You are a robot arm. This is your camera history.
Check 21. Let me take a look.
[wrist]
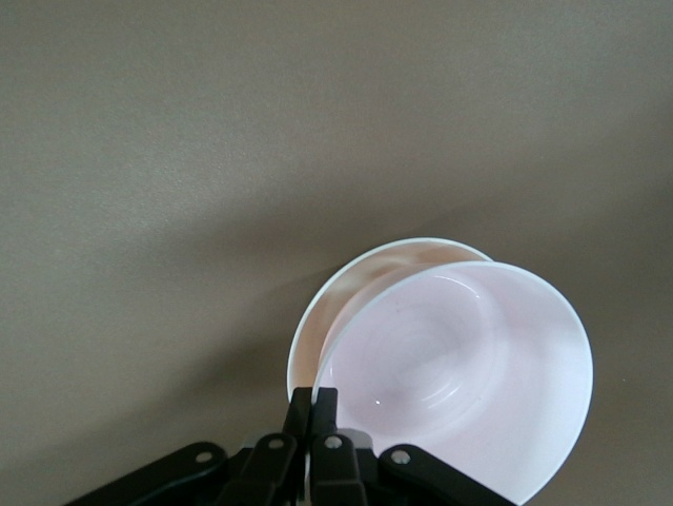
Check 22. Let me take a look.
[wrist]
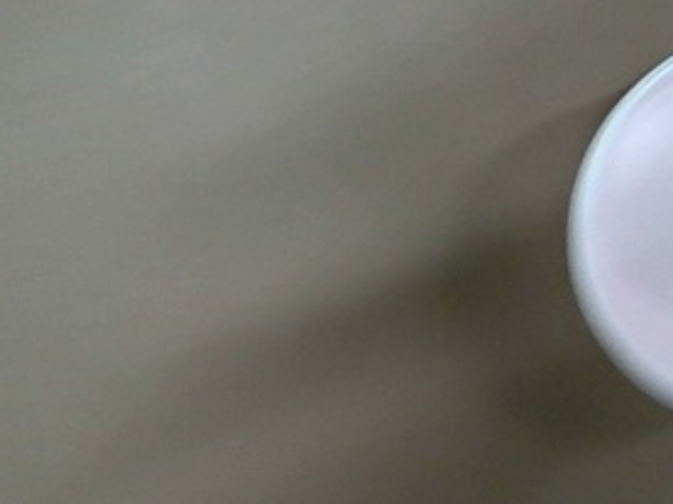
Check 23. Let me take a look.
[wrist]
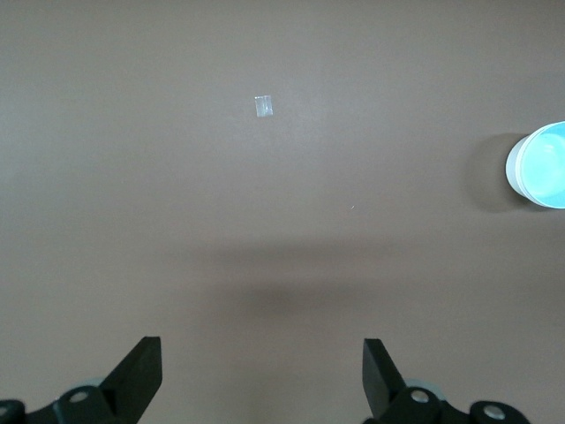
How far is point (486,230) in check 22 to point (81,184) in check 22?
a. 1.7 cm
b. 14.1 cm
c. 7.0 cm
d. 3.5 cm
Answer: b.
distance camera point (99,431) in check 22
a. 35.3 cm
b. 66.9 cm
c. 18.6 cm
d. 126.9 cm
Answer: a.
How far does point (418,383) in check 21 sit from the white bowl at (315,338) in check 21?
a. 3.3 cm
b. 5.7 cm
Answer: b.
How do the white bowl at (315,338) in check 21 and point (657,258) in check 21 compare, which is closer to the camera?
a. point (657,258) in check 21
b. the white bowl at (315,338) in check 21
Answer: b.
